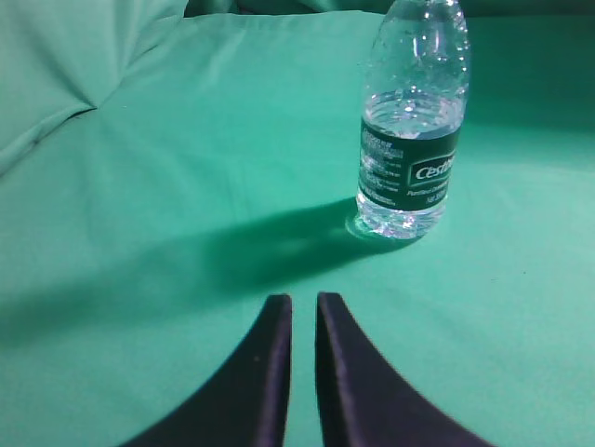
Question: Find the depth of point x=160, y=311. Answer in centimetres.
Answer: Around 28.2 centimetres

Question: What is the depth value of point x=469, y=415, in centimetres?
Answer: Around 22.2 centimetres

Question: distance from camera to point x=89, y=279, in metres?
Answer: Around 0.306 metres

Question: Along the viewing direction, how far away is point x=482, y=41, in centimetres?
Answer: Around 58.4 centimetres

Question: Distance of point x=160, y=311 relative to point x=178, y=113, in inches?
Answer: Around 10.3 inches

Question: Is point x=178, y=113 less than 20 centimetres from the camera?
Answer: No

